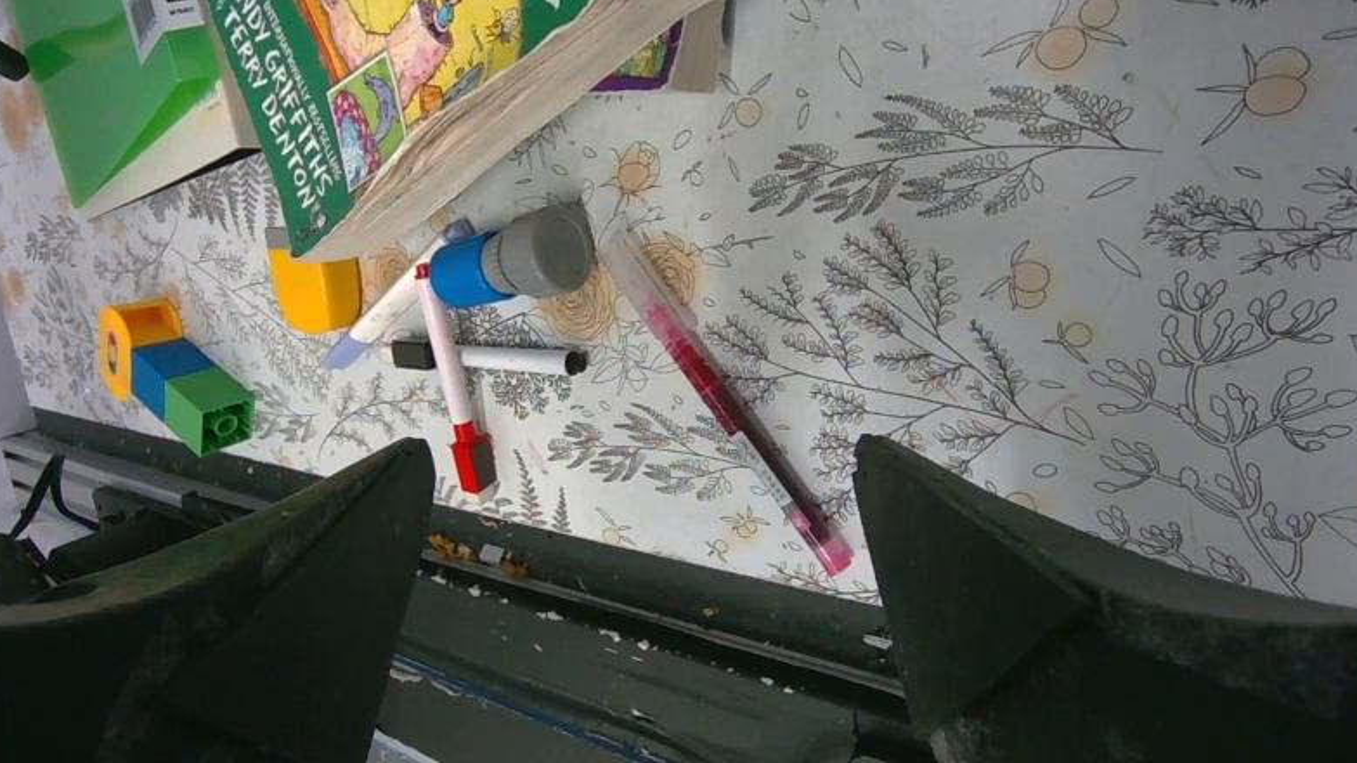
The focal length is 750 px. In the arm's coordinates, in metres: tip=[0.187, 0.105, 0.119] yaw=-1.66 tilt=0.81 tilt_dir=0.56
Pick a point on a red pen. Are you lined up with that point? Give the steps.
Red pen: at (668, 316)
Going straight down, the gripper lands at: (839, 331)
Error right in the image: about -0.060 m
Error up in the image: about 0.000 m
Image right, in the arm's axes = (cos(yaw), sin(yaw)) = (cos(-1.66), sin(-1.66)) = (-0.089, -0.996)
Image up, in the arm's axes = (-sin(yaw), cos(yaw)) = (0.996, -0.089)
Move = error right * image right + error up * image up = -0.060 * (-0.089, -0.996) + 0.000 * (0.996, -0.089) = (0.005, 0.060) m
New position = tip + move = (0.187, 0.105) + (0.005, 0.060) = (0.192, 0.165) m
Length of the move = sqrt(0.005^2 + 0.060^2) = 0.060 m
Lined up (within 0.02 m)? 0.060 >= 0.02, so no
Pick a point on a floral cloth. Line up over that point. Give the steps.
Floral cloth: at (999, 212)
Going straight down, the gripper lands at: (839, 331)
Error right in the image: about 0.044 m
Error up in the image: about 0.040 m
Image right, in the arm's axes = (cos(yaw), sin(yaw)) = (cos(-1.66), sin(-1.66)) = (-0.089, -0.996)
Image up, in the arm's axes = (-sin(yaw), cos(yaw)) = (0.996, -0.089)
Move = error right * image right + error up * image up = 0.044 * (-0.089, -0.996) + 0.040 * (0.996, -0.089) = (0.036, -0.047) m
New position = tip + move = (0.187, 0.105) + (0.036, -0.047) = (0.223, 0.058) m
Length of the move = sqrt(0.036^2 + (-0.047)^2) = 0.059 m
Lined up before moving (within 0.02 m)? 0.059 >= 0.02, so no
